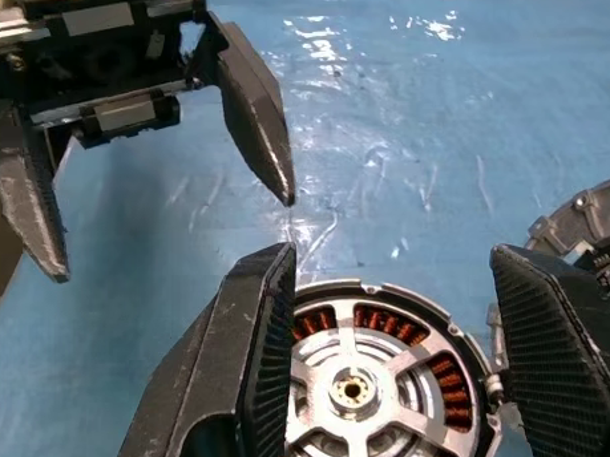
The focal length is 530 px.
How far away from the viewer does the point at (350, 267) sit? Answer in cm.
It's 25.1 centimeters away.
How far do you reckon the spoked rotor at (351, 391) is from the point at (364, 219)? Answer in cm.
It comes to 11.6 centimeters.
Based on this photo, what's the distance between the point at (85, 187) and the point at (129, 59)? Answer in cm.
My estimate is 13.9 centimeters.
Report the depth value at the spoked rotor at (351, 391). Answer in cm.
Somewhere near 17.3 centimeters.
So how far away from us is the point at (307, 209) in this picture? Answer in cm.
The point at (307, 209) sits about 28.0 centimeters away.
